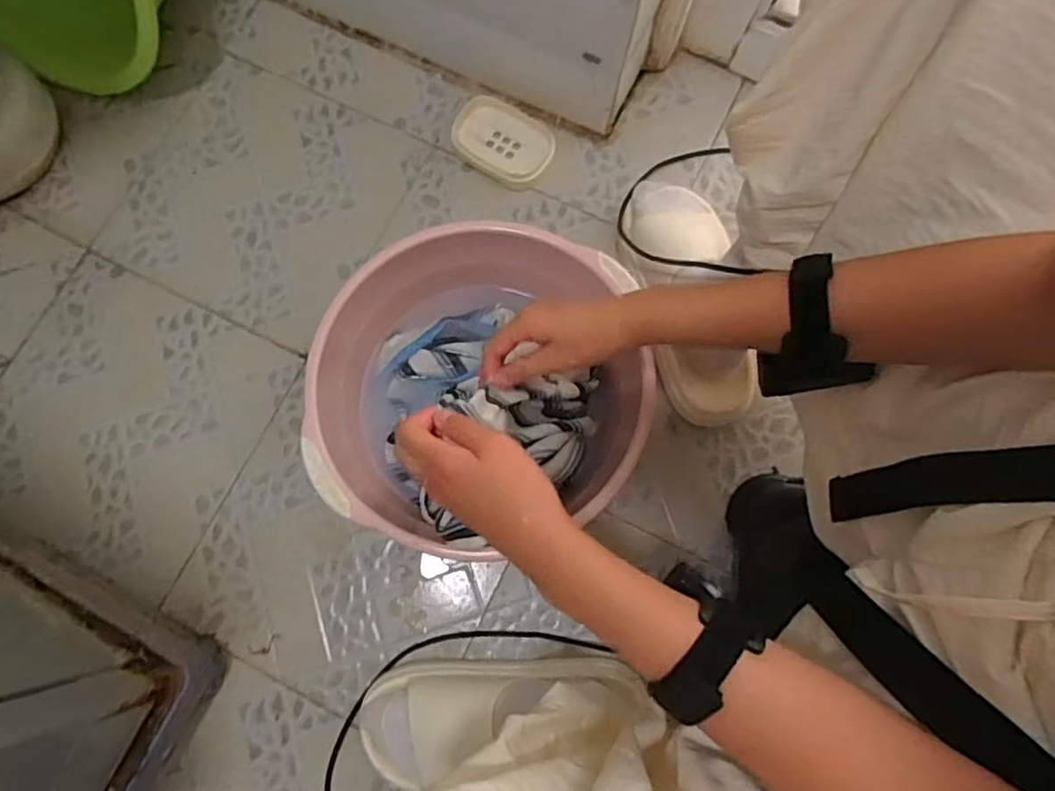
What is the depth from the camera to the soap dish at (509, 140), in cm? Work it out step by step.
Edge pixels: (455, 116), (547, 166)
Physical size across the line of sight ≈ 12.3 cm
Apparent size = √((547 − 455)² + (166 − 116)²) = 105 px
Focal length ≈ 620 px
Distance = focal length × physical size ÷ apparent size = 620 × 12.3 ÷ 105 = 72.6 cm
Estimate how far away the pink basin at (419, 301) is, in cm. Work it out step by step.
Edge pixels: (305, 390), (657, 390)
Physical size across the line of sight ≈ 34.6 cm
Apparent size = 657 − 305 = 352 px
Distance = focal length × physical size ÷ apparent size = 620 × 34.6 ÷ 352 = 60.9 cm
